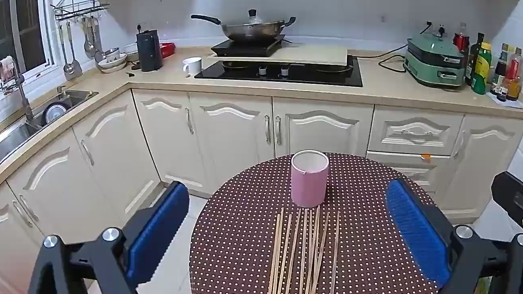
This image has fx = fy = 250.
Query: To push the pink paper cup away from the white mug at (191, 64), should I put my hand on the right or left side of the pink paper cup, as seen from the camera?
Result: Left.
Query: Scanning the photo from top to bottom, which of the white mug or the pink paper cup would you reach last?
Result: The pink paper cup.
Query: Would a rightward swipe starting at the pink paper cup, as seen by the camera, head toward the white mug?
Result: No.
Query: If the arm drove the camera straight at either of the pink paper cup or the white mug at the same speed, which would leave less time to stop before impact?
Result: The pink paper cup.
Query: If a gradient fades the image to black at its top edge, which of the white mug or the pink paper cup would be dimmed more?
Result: The white mug.
